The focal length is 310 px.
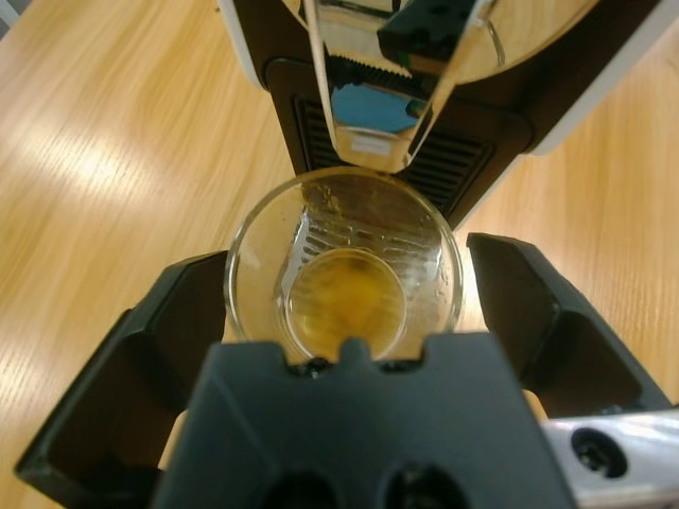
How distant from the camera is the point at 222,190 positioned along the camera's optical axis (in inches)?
8.71

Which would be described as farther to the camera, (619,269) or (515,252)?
(619,269)

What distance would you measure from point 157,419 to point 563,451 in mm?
87

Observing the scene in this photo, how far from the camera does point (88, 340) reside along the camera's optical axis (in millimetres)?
194

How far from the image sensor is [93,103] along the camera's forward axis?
239mm

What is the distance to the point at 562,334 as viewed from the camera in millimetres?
76

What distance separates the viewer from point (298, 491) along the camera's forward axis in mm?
42

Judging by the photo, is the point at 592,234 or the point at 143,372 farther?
the point at 592,234

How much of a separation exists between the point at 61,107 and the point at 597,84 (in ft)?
1.108

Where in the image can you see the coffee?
(347, 300)

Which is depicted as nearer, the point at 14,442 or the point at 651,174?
the point at 14,442

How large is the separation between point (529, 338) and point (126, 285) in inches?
8.87

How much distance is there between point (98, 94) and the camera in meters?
0.241

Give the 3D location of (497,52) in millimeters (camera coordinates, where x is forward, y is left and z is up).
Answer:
(61, -29, 43)

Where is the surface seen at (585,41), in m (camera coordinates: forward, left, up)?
(0.066, -0.052, 0.051)

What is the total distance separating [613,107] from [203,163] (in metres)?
0.319

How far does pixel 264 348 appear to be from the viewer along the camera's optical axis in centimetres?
5.7

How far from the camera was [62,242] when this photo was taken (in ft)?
0.689
